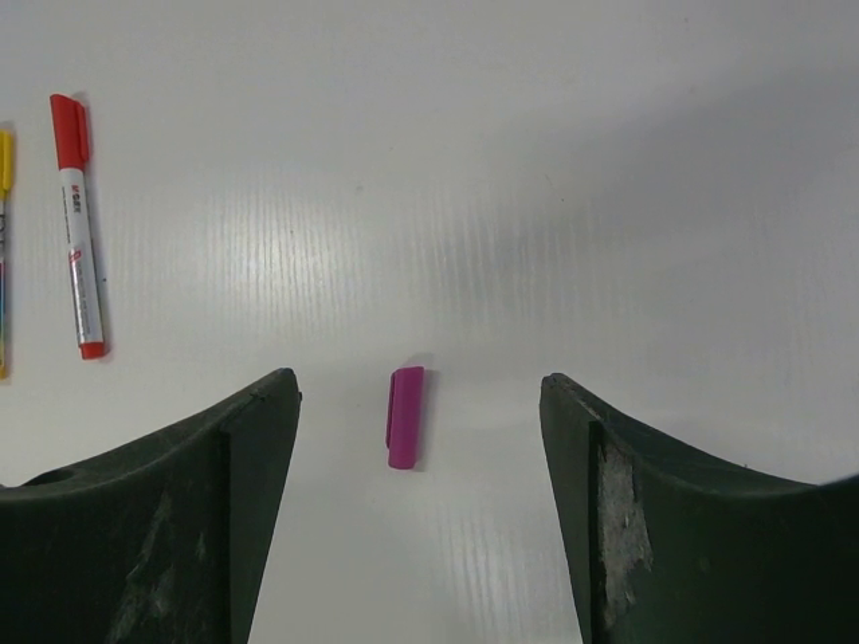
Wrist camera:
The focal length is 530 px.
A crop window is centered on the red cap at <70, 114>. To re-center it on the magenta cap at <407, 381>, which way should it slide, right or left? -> Right.
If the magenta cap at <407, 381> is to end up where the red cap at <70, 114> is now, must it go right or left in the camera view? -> Left.
